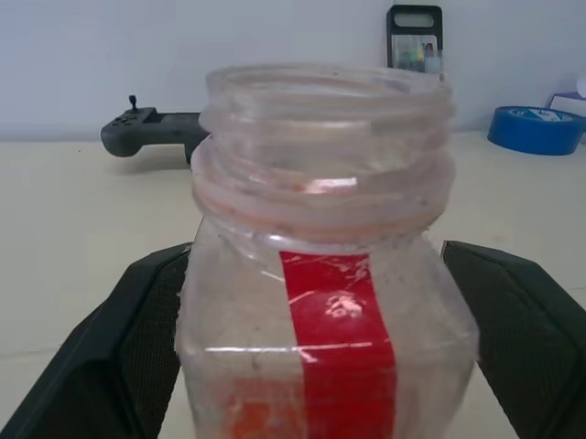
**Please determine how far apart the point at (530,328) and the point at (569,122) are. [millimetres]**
Somewhere around 569 mm.

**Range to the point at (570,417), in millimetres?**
Roughly 60 mm.

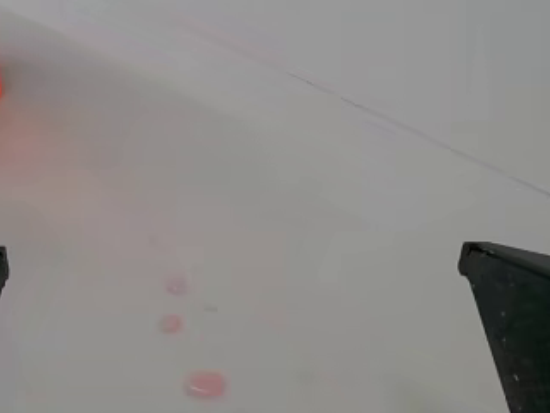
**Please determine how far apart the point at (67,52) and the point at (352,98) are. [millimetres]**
Somewhere around 125 mm.

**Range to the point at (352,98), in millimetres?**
Roughly 269 mm.

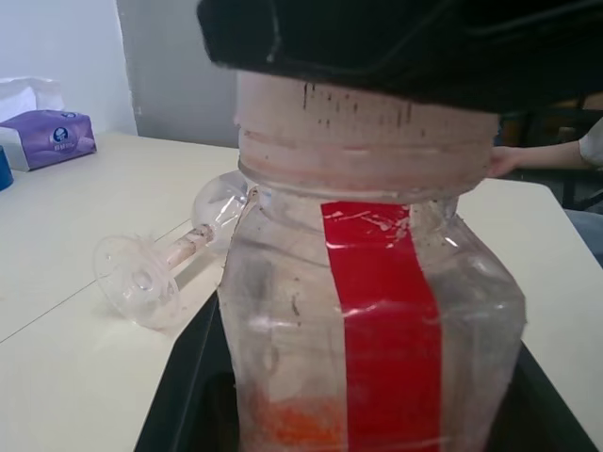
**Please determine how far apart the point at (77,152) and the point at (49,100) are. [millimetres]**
Somewhere around 90 mm.

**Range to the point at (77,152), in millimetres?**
Roughly 577 mm.

